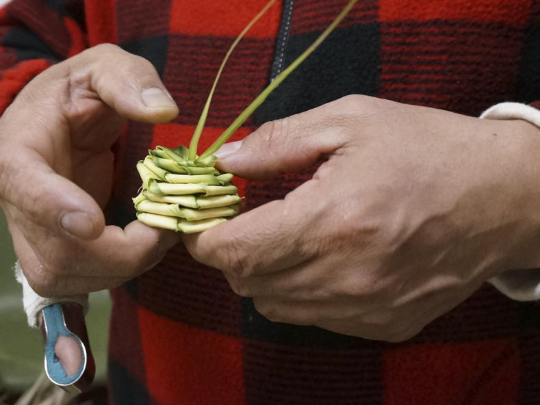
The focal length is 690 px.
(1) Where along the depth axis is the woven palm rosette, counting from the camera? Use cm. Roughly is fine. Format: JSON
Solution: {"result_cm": 25}
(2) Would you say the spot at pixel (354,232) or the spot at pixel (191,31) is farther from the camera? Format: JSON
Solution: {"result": "spot at pixel (191,31)"}
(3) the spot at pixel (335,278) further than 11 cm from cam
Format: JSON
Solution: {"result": true}
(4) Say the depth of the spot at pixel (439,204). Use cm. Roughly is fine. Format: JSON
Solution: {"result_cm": 24}
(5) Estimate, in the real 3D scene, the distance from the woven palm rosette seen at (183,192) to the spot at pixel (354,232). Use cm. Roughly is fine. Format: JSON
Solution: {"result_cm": 7}
